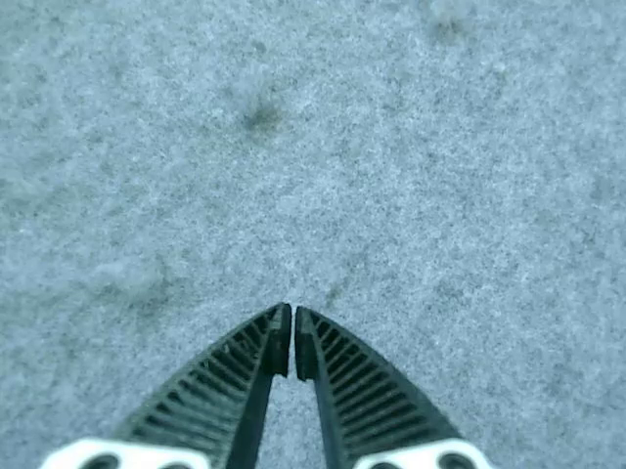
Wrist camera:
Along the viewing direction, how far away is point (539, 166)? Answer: 18.3cm
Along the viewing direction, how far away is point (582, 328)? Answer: 16.0cm
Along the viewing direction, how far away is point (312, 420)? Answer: 14.5cm
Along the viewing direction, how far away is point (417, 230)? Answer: 17.0cm
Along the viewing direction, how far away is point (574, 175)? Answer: 18.2cm
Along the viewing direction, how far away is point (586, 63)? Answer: 20.4cm
